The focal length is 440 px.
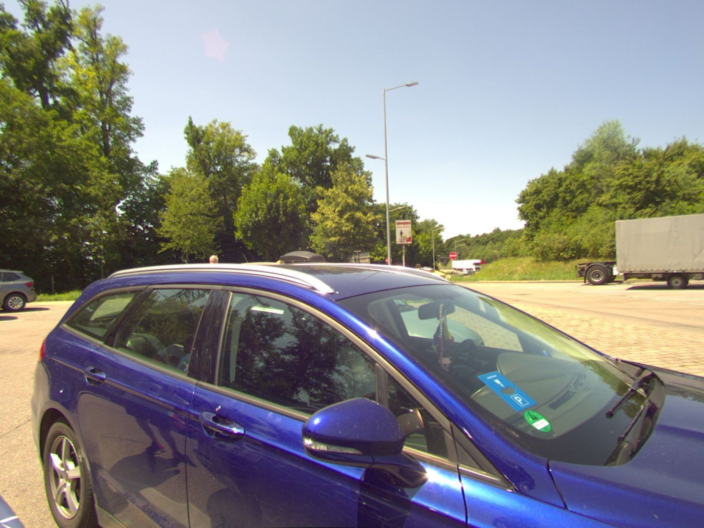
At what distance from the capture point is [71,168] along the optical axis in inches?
1061

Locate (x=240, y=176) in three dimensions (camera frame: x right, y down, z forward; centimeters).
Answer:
(-1295, -977, 4973)

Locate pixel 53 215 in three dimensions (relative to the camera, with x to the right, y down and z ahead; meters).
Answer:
(-17.48, -2.75, 24.53)

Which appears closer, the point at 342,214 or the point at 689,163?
the point at 342,214

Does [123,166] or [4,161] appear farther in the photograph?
[123,166]

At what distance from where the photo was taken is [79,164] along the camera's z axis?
29.9m

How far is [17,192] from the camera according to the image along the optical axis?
25746 millimetres

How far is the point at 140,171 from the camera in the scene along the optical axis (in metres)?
41.5

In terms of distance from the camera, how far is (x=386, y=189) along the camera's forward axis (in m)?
27.3

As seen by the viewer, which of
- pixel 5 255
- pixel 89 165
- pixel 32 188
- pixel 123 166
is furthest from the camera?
pixel 123 166

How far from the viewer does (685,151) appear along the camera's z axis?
42921 mm

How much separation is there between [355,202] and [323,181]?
164ft

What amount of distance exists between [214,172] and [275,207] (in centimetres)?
1566

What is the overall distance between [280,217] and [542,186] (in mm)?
30584

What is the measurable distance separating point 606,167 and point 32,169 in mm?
48573

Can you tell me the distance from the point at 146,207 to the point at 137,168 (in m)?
5.80

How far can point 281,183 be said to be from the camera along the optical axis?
36.2m

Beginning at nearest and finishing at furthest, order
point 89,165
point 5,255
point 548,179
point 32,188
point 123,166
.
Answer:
point 32,188 < point 5,255 < point 89,165 < point 123,166 < point 548,179

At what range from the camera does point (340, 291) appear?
8.24 ft

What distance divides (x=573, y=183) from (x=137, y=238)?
4404 centimetres

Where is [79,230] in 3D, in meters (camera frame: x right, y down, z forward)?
(-18.06, -2.15, 27.85)

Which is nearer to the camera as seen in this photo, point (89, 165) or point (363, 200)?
point (363, 200)

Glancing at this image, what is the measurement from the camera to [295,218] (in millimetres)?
35913
